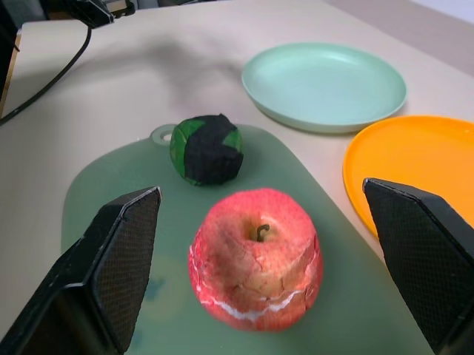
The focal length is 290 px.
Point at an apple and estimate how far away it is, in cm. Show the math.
Position in the image: (255, 259)
Endpoints: (255, 189), (255, 330)
Apparent size = 330 − 189 = 141 px
Actual size ≈ 7.2 cm
Depth = focal length × actual size / apparent size = 290 × 7.2 / 141 = 14.8 cm
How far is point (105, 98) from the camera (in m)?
0.37
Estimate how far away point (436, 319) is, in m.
0.07
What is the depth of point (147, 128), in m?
0.32
